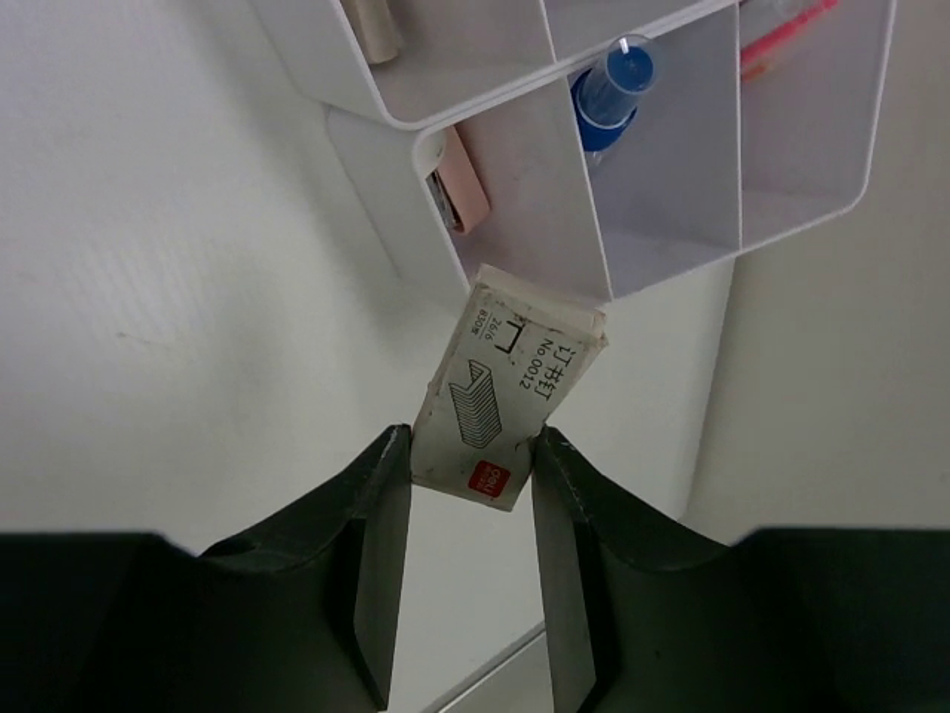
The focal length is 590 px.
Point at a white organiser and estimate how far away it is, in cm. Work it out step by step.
Location: (720, 170)
Edges: (339, 153), (870, 153)
Apparent size = 870 - 339 = 531 px
Actual size ≈ 20.0 cm
Depth = focal length · actual size / apparent size = 590 · 20.0 / 531 = 22.2 cm
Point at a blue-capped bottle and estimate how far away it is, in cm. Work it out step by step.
Location: (609, 89)
Edges: (579, 132), (650, 43)
Apparent size = √((650 - 579)² + (132 - 43)²) = 114 px
Actual size ≈ 3.4 cm
Depth = focal length · actual size / apparent size = 590 · 3.4 / 114 = 17.6 cm
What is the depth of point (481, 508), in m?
0.40
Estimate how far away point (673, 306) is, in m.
0.42
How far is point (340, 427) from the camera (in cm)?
29.6
